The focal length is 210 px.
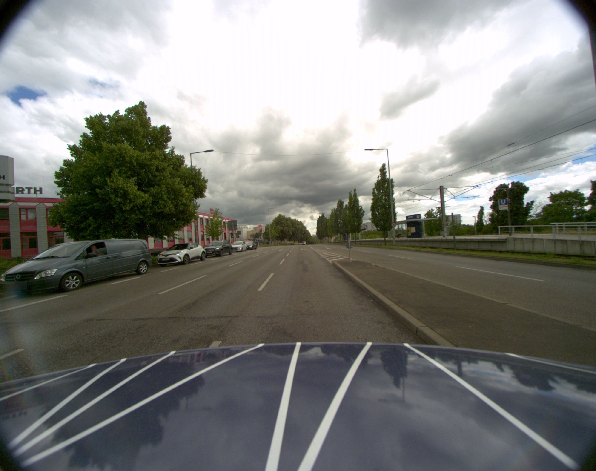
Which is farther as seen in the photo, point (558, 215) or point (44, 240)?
point (558, 215)

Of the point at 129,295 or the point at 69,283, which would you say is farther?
the point at 69,283

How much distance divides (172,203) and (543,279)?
19.1 meters

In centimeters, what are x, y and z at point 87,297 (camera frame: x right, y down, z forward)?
(-680, 192, 674)

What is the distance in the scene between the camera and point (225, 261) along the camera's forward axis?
1620 cm

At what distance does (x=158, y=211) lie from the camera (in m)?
14.1

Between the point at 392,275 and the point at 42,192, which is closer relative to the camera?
the point at 392,275

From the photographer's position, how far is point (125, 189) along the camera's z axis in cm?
1204

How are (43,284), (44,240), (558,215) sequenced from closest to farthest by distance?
(43,284) → (44,240) → (558,215)

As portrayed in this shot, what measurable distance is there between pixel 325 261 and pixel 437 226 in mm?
43972

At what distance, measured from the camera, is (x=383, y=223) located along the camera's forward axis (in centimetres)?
2549

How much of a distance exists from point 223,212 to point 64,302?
51.6 meters

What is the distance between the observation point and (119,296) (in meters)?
6.64

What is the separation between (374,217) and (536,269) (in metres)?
18.2

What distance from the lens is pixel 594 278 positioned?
6.80 meters

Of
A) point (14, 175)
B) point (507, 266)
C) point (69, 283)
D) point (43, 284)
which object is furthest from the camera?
point (14, 175)

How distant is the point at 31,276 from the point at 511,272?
16846 mm

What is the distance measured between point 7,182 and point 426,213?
195 feet

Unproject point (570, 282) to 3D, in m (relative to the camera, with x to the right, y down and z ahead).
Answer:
(8.29, 1.36, 6.40)

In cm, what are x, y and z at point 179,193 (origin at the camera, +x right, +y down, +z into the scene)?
(-849, -318, 1487)

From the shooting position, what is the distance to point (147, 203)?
1362cm

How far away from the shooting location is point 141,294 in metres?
6.86

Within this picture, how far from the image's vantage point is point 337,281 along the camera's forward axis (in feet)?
25.1
